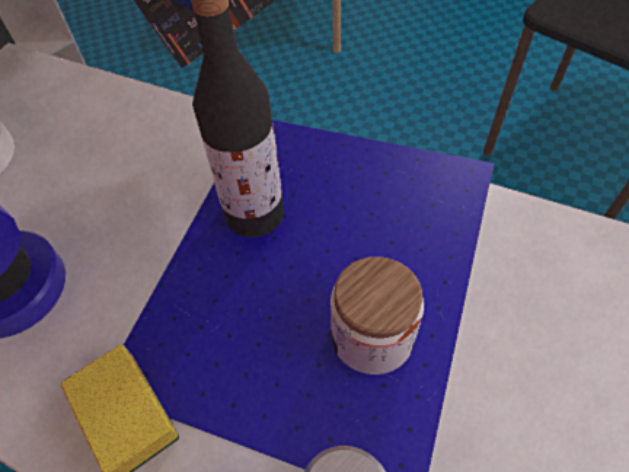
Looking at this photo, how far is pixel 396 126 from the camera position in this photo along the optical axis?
5.735ft

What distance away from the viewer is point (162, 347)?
0.570 meters

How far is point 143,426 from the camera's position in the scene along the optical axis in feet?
1.592

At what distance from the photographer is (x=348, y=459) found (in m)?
0.385

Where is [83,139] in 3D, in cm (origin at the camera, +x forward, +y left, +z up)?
(76.5, 34.2, 14.3)

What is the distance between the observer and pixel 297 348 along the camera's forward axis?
0.565 metres

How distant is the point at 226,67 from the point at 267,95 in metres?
0.057

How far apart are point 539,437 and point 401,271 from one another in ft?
0.674

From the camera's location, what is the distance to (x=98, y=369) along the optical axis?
0.519 m

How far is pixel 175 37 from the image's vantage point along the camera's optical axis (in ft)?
2.048

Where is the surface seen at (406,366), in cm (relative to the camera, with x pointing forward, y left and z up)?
(55.1, -9.5, -13.5)

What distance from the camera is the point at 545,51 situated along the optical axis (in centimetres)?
192.7
